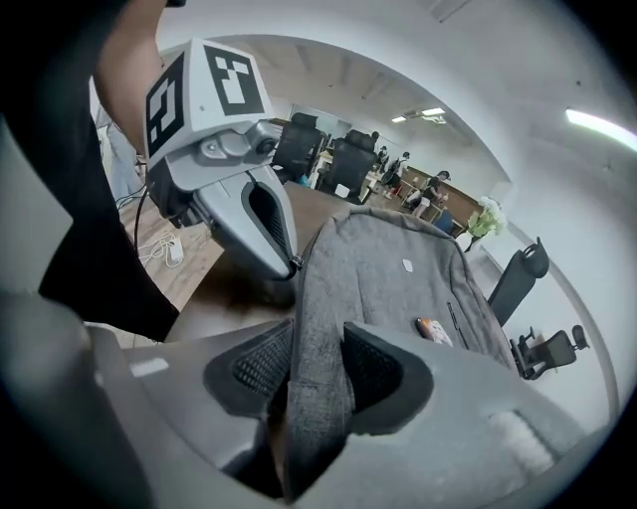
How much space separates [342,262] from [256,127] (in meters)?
0.146

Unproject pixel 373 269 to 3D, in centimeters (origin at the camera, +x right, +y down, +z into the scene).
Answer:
(7.3, 2.9, 18.8)

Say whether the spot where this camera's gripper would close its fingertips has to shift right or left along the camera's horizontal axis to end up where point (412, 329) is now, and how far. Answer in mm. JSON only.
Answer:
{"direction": "right", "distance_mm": 117}

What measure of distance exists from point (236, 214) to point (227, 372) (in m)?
0.096

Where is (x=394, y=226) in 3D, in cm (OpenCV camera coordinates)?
(13.7, -3.9, 25.1)

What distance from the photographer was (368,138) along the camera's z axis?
4.339 ft

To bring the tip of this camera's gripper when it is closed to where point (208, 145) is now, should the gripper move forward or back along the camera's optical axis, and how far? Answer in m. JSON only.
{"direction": "back", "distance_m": 0.034}

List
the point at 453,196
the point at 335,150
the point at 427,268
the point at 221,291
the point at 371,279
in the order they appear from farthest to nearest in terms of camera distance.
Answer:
the point at 453,196
the point at 335,150
the point at 427,268
the point at 371,279
the point at 221,291

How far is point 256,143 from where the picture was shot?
0.099 meters

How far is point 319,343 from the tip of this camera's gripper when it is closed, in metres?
0.020

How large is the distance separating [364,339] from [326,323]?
37 mm

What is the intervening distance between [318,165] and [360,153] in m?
0.486

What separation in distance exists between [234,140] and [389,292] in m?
0.220

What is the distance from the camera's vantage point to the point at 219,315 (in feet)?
0.422

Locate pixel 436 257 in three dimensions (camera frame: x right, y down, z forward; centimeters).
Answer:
(21.6, 1.8, 23.2)

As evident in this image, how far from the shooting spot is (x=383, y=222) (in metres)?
0.247

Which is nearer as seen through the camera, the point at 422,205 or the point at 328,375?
the point at 328,375

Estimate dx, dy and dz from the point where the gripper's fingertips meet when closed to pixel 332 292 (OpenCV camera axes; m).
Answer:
(0.020, -0.013, 0.024)

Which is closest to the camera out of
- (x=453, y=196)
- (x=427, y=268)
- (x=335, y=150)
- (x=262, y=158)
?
(x=262, y=158)

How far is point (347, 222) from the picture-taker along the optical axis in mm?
214

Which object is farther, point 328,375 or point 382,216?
point 382,216

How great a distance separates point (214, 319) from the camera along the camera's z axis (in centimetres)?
12.4

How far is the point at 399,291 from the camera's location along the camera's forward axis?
180 mm

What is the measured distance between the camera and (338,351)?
9.5cm

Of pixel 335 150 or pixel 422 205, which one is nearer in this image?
pixel 335 150

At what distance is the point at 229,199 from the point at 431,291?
277mm

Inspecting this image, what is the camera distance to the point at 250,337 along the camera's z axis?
70 mm
